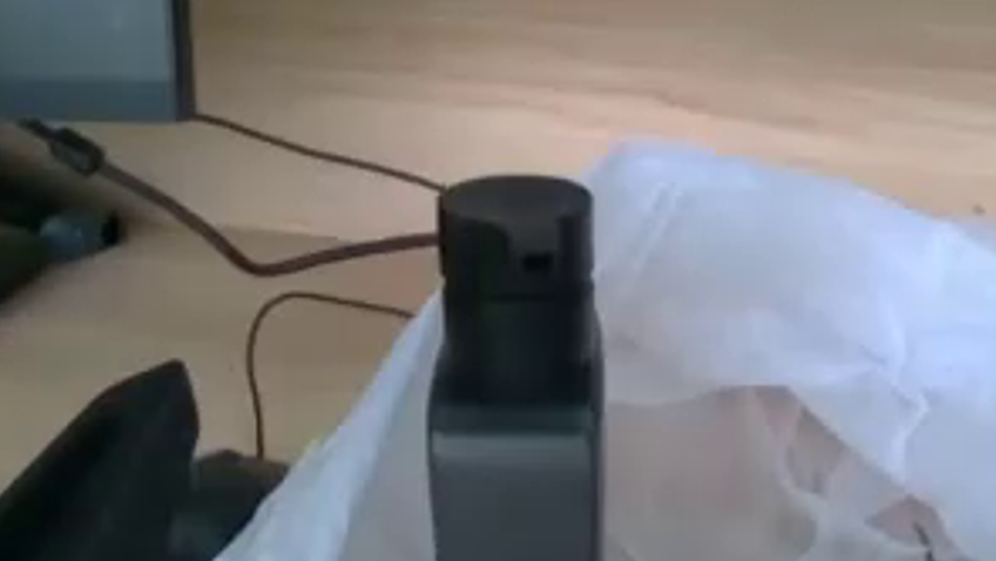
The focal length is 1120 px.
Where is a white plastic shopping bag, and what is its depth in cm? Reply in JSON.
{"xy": [926, 373], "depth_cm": 35.9}
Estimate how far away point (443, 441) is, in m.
0.226
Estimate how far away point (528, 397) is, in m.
0.229
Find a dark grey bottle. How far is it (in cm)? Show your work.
Pixel: (514, 525)
Edge pixels: (430, 479), (602, 479)
Span in pixels = 602 - 430 = 172 px
True span ≈ 3.5 cm
Distance from the camera = focal length × true span / span in pixels = 1120 × 3.5 / 172 = 22.8 cm
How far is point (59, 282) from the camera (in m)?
0.564
